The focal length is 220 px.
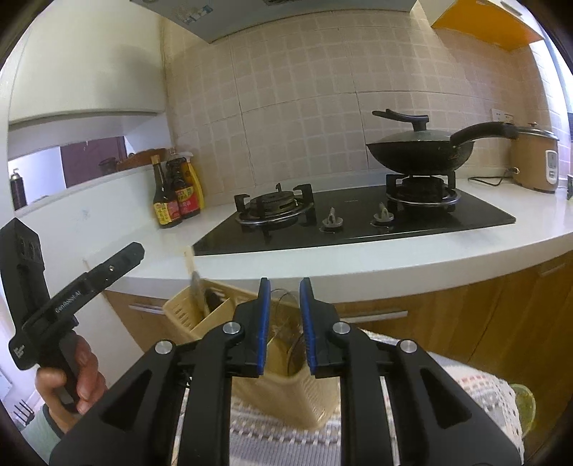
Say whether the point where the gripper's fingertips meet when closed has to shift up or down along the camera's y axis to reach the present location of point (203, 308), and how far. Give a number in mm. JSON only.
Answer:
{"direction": "down", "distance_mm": 56}

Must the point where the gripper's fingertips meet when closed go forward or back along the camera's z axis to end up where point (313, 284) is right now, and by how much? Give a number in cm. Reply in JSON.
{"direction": "forward", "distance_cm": 16.5}

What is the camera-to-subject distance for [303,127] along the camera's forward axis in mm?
760

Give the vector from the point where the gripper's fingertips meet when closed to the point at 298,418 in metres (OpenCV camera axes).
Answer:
(0.011, 0.152, 0.037)

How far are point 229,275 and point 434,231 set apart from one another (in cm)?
35.6

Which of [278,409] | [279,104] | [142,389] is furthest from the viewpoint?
[279,104]

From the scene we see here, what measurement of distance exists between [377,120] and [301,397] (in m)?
0.85

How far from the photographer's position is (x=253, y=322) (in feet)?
0.28

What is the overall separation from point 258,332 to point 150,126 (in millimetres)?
1124

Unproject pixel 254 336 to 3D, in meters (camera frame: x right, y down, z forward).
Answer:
(-0.012, 0.039, 0.077)

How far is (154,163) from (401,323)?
2.825 ft

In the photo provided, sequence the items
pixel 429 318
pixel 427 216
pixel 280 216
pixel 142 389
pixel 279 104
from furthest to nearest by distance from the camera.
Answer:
pixel 279 104, pixel 280 216, pixel 427 216, pixel 429 318, pixel 142 389

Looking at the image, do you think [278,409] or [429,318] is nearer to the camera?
[278,409]

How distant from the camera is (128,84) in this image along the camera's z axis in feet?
1.79

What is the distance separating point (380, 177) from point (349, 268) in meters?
0.60

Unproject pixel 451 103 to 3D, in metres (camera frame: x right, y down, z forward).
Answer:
(0.664, -0.520, 0.583)

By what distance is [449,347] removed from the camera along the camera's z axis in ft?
1.08

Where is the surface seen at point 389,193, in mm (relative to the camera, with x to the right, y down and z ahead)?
(276, -107, 535)

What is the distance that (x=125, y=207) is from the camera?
0.61 m

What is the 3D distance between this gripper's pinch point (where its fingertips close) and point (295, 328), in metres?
0.06

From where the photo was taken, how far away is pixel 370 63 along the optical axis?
23.79 inches

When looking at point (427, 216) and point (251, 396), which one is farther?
point (427, 216)

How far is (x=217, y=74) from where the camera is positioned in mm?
719

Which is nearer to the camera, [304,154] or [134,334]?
[134,334]

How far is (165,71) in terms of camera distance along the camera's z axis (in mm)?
731

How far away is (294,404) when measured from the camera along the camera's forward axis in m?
0.14

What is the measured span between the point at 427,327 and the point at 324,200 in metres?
0.43
